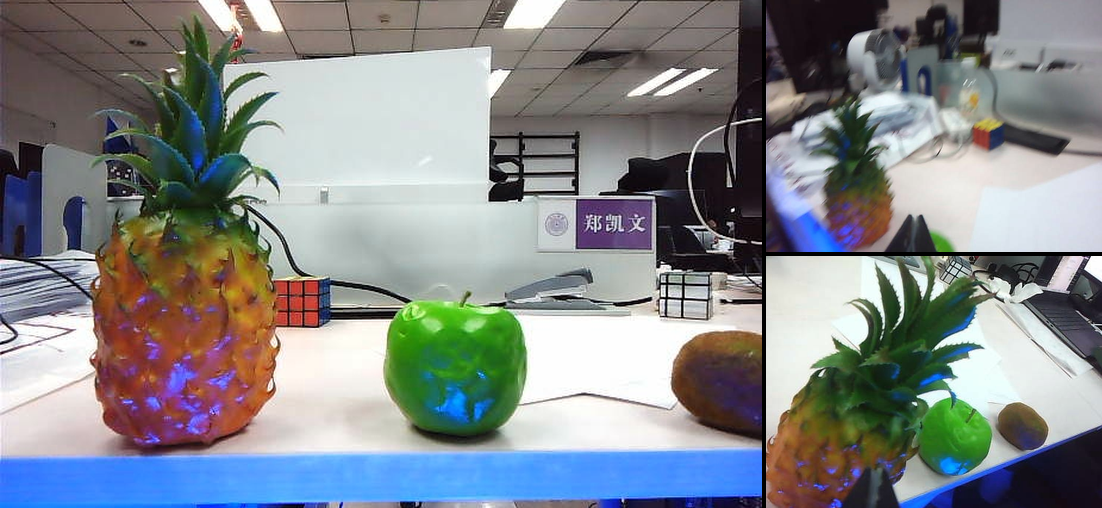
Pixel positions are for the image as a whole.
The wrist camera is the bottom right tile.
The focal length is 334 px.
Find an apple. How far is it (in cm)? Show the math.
Pixel: (956, 438)
Edge pixels: (928, 466), (977, 411)
Apparent size = √((977 − 928)² + (466 − 411)²) = 74 px
Real size ≈ 8.0 cm
Distance from the camera = focal length × real size ÷ apparent size = 334 × 8.0 ÷ 74 = 36.1 cm
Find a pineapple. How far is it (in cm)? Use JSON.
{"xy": [838, 457], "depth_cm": 20.9}
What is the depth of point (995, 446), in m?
0.457
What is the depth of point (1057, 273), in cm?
108.0
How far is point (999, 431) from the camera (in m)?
0.486
